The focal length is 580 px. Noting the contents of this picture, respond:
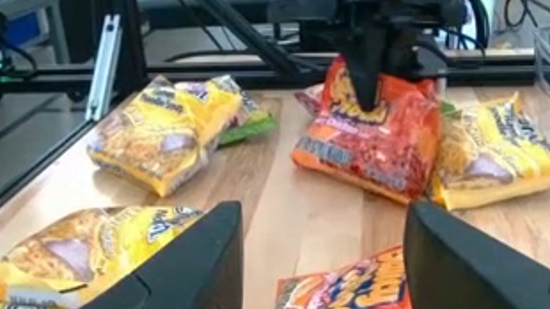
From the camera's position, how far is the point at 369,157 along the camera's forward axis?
474mm

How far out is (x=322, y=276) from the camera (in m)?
0.314

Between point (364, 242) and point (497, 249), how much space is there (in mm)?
334

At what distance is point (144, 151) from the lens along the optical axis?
513mm

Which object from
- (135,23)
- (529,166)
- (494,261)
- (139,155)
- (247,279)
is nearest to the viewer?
(494,261)

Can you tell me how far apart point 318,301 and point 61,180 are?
324 millimetres

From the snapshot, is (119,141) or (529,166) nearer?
(529,166)

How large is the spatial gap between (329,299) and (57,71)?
2.101 ft

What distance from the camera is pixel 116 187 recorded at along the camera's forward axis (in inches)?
19.98

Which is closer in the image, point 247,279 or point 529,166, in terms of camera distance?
point 247,279

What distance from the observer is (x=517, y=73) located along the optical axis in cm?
77.6

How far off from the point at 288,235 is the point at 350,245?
0.152ft

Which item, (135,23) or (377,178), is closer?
(377,178)

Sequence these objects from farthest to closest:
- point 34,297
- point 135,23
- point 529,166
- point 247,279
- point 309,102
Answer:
point 135,23, point 309,102, point 529,166, point 247,279, point 34,297

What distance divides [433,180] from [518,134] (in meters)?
0.084

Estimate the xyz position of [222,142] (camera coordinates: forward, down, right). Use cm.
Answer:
(59.7, -1.2, -5.5)

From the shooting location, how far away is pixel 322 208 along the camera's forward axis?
454 mm

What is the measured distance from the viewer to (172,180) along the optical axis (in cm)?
50.1

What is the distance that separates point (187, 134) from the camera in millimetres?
534

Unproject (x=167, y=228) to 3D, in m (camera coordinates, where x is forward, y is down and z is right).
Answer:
(0.358, 0.045, -0.067)

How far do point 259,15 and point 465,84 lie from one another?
452mm

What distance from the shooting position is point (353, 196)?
47.2 centimetres

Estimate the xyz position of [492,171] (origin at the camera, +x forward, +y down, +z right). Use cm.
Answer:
(45.4, 1.3, 17.1)
